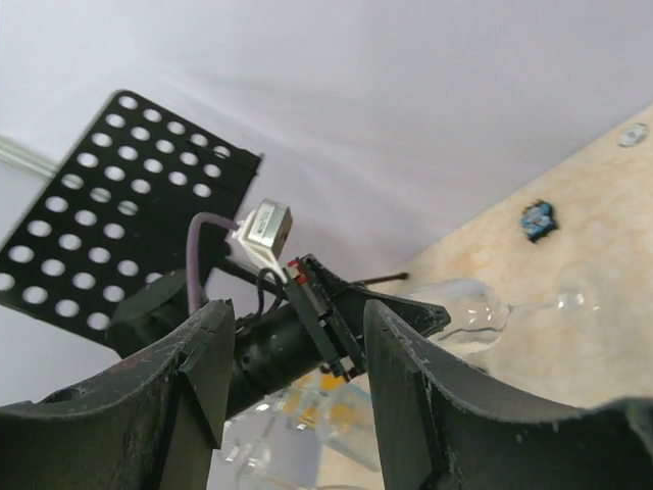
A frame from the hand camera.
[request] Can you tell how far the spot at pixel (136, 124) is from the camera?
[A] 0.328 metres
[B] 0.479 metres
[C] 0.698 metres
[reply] [C]
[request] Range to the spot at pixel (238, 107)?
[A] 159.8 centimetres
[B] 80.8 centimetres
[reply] [B]
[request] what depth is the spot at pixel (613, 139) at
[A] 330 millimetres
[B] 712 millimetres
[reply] [B]
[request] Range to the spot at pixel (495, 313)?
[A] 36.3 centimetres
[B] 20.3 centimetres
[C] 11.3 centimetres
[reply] [A]
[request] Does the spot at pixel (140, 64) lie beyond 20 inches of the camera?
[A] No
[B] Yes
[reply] [B]
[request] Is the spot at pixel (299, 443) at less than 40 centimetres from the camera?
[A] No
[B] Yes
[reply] [A]
